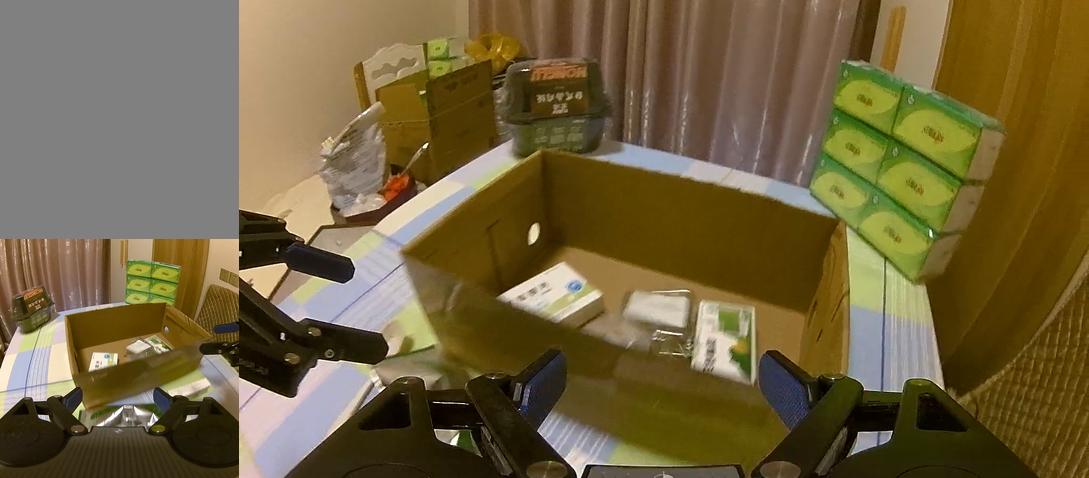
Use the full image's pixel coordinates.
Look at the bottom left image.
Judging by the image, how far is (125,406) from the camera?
23.4 cm

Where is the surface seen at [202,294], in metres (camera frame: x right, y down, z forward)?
(0.654, -0.500, 0.846)

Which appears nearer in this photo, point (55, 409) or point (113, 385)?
point (55, 409)

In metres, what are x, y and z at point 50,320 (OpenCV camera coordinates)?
(-0.332, -0.183, 0.582)

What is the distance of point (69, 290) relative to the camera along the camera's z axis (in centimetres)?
126.3

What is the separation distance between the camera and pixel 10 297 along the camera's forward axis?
37.25 inches

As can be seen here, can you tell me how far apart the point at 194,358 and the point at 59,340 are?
1.456 feet

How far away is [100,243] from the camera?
1017mm

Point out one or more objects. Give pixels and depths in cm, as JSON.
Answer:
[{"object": "bench", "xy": [29, 356], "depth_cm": 39.8}, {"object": "silver foil pouch", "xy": [121, 416], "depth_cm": 22.9}]

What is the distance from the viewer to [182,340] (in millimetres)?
401

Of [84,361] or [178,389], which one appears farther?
[84,361]

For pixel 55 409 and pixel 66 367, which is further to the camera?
pixel 66 367

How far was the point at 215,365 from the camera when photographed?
0.391m

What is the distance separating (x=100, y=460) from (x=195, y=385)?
12.28 inches

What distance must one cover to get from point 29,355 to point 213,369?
0.623 meters

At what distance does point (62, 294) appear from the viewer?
4.122 ft

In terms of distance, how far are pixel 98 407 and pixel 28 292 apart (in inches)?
19.71

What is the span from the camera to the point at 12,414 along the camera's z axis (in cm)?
6.3
